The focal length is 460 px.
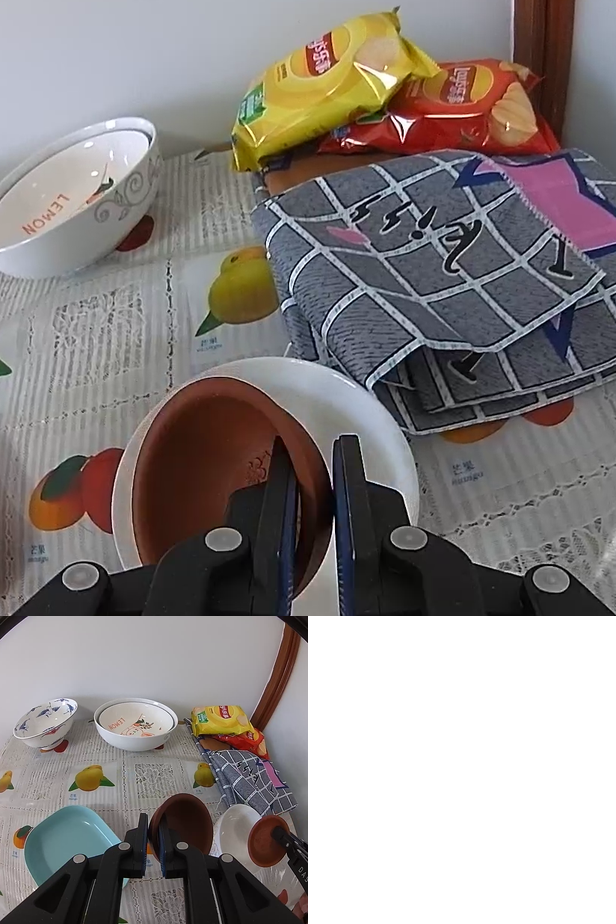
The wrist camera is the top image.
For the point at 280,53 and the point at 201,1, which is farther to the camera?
the point at 280,53

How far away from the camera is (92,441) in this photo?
0.25 m

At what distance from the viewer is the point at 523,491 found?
0.642ft

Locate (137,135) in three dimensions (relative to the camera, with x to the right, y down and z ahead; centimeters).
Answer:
(-16.1, -16.5, 39.6)

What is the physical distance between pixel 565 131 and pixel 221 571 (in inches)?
23.83

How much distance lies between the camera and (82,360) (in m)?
0.30

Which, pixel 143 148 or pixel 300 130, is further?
pixel 143 148

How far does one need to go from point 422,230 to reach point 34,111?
0.43 meters

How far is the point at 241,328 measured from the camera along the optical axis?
0.965 feet

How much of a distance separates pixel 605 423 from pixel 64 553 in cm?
31.1

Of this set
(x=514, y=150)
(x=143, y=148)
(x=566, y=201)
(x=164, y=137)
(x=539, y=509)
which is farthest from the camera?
(x=164, y=137)

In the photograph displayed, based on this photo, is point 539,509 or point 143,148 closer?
point 539,509

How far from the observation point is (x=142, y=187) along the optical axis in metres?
0.34

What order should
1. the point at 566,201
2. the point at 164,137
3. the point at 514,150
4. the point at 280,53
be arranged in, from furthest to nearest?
1. the point at 164,137
2. the point at 280,53
3. the point at 514,150
4. the point at 566,201

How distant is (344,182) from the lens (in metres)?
0.30

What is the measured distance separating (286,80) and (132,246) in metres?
0.19

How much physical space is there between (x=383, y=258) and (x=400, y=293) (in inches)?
1.67

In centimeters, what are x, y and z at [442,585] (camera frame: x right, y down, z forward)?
(2.1, 4.3, 6.0)

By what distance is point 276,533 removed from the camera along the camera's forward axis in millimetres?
77

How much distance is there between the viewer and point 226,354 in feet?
0.92

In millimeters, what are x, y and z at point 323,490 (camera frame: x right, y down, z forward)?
(3, 42, 101)

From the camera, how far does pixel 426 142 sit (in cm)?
35.3

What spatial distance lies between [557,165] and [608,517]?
24.3 cm
